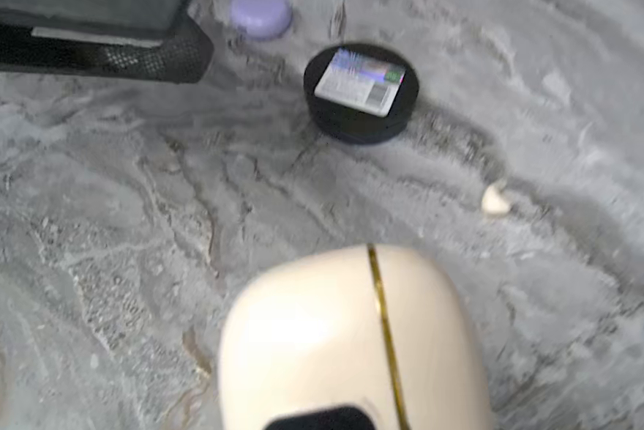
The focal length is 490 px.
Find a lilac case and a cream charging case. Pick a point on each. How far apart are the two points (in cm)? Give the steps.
Lilac case: at (260, 10), depth ≈ 39.8 cm
Cream charging case: at (356, 420), depth ≈ 7.4 cm
Gap across the image ≈ 18.6 cm
Depth gap = 39.8 - 7.4 = 32.4 cm
Total distance = √(gap across the image² + depth gap²) = √(18.6² + 32.4²) = 37.4 cm
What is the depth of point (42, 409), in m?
0.23
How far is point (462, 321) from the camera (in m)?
0.08
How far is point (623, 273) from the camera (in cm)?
29.9
